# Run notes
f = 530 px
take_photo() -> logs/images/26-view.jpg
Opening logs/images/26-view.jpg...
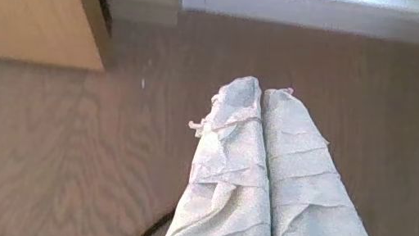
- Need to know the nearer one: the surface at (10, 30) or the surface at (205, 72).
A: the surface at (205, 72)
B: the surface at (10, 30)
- B: the surface at (10, 30)
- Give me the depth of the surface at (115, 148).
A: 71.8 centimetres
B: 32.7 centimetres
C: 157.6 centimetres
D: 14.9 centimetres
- A: 71.8 centimetres
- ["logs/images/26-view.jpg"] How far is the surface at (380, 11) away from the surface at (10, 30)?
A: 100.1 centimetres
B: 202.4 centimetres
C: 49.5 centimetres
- C: 49.5 centimetres
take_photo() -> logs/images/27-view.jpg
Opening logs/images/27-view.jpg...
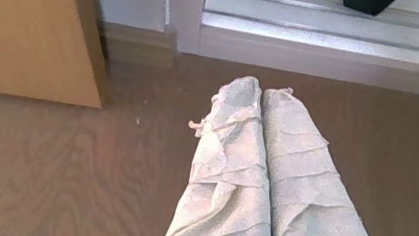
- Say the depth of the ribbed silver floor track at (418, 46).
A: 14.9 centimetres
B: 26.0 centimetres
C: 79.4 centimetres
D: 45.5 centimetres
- C: 79.4 centimetres
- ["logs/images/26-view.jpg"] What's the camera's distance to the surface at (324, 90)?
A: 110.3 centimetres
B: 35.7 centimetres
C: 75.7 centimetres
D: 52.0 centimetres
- C: 75.7 centimetres
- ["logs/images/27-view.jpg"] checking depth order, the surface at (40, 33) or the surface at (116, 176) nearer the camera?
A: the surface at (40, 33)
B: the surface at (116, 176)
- A: the surface at (40, 33)
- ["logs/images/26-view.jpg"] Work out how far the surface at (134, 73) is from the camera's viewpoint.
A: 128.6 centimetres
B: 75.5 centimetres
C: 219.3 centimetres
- B: 75.5 centimetres
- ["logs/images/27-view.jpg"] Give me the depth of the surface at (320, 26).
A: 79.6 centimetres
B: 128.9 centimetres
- A: 79.6 centimetres
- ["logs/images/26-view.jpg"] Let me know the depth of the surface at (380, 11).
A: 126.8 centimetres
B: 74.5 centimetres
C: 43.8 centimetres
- B: 74.5 centimetres
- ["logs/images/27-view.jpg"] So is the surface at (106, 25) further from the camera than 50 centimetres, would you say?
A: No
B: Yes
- B: Yes
